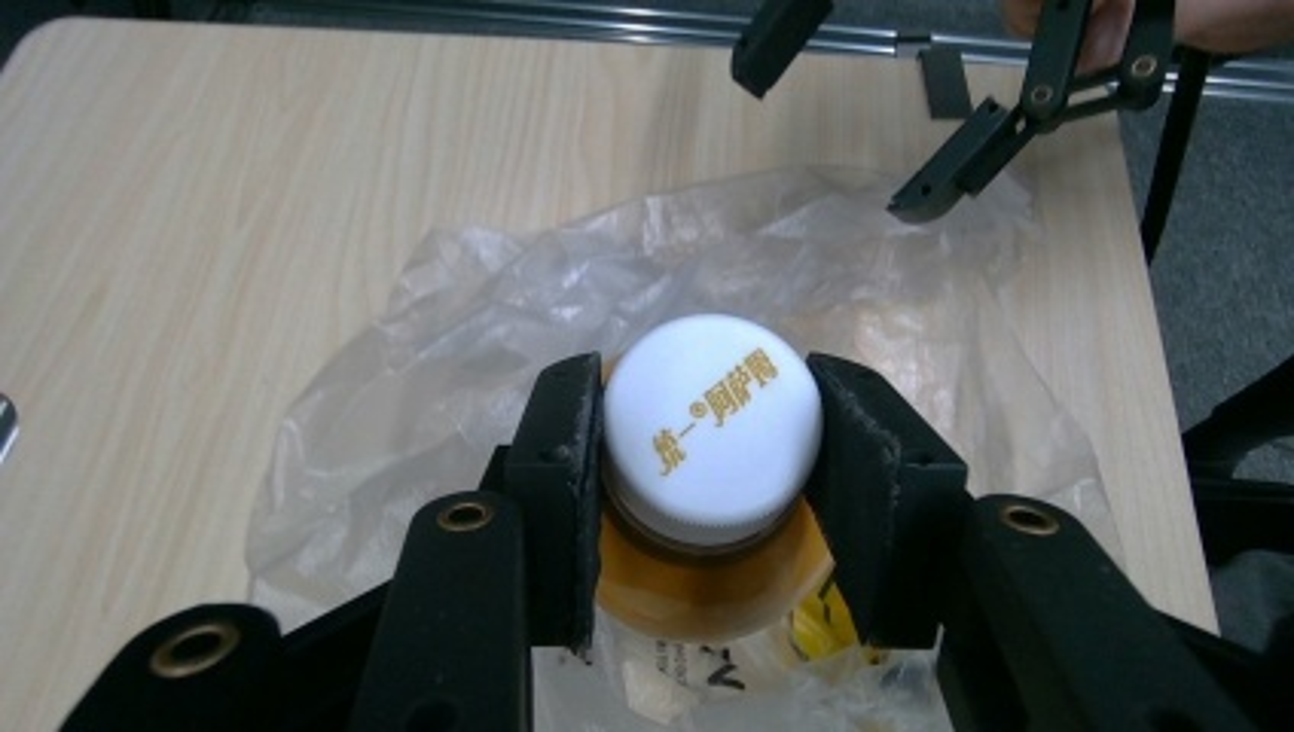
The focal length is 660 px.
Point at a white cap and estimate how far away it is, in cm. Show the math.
Pixel: (712, 407)
Edge pixels: (712, 315), (712, 547)
Apparent size = 547 − 315 = 232 px
Real size ≈ 3.3 cm
Depth = focal length × real size ÷ apparent size = 660 × 3.3 ÷ 232 = 9.4 cm
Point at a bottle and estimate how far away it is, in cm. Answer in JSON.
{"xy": [715, 556], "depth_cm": 9.7}
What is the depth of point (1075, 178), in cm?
31.6
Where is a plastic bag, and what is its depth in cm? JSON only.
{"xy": [773, 248], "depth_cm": 27.3}
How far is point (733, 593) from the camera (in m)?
0.102
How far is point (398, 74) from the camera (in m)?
0.354
